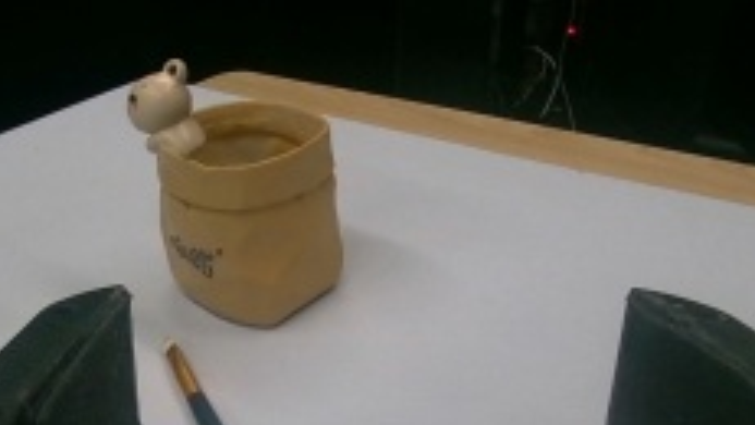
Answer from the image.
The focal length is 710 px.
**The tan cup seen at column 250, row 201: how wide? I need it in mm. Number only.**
75

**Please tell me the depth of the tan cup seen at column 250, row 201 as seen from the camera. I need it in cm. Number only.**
27.6

